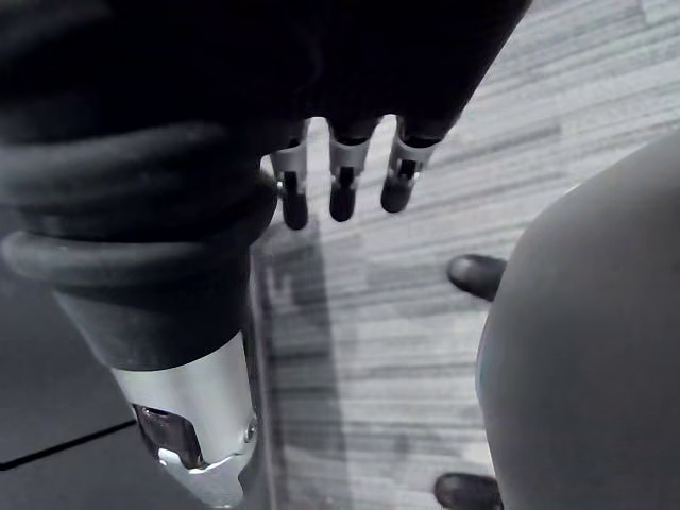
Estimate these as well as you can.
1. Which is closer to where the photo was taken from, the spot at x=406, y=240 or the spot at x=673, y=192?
The spot at x=673, y=192.
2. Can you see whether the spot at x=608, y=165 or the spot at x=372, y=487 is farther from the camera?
The spot at x=372, y=487.
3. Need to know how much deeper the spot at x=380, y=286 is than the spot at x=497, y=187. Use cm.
8.4 cm.
